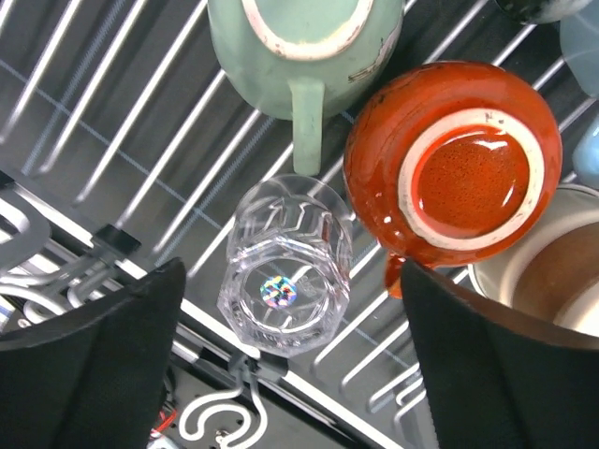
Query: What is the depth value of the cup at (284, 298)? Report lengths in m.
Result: 0.135 metres
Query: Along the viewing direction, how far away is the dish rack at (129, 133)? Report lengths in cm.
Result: 22.7 centimetres
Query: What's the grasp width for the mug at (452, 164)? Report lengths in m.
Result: 0.077 metres
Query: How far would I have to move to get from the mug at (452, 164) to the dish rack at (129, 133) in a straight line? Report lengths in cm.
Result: 19.2 centimetres
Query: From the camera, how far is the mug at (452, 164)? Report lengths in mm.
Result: 125 millimetres
